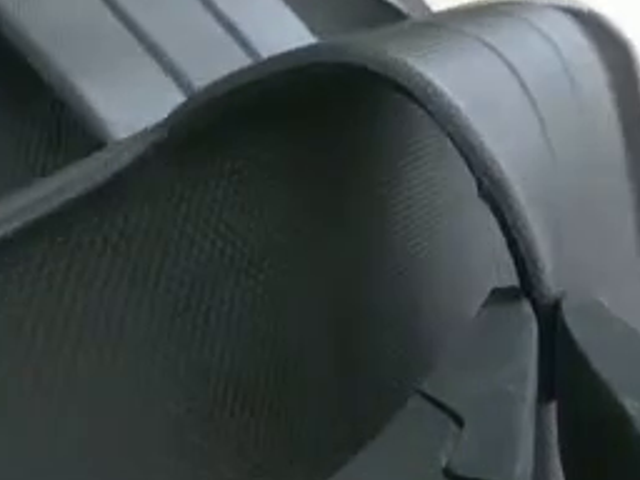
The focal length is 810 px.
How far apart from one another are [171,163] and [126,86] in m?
0.06

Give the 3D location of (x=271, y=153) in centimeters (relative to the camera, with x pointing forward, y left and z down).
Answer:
(12.7, 0.7, -1.3)

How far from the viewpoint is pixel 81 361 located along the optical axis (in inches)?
5.15

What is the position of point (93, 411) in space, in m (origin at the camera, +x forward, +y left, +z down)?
(0.130, 0.032, 0.025)

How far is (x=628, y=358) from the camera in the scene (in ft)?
0.26

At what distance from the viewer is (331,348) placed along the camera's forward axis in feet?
0.42

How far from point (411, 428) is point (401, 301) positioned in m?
0.05

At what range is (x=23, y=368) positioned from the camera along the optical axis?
131mm

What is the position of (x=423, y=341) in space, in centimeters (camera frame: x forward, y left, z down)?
(12.3, -1.6, 1.5)

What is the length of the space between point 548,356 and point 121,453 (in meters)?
0.07

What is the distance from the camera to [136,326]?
131 millimetres

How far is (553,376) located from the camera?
0.09m

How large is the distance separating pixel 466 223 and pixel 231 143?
0.123 feet

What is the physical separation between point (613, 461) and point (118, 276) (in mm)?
83

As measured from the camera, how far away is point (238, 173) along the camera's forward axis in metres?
0.13

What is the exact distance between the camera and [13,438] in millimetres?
130

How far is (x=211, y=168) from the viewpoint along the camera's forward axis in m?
0.13
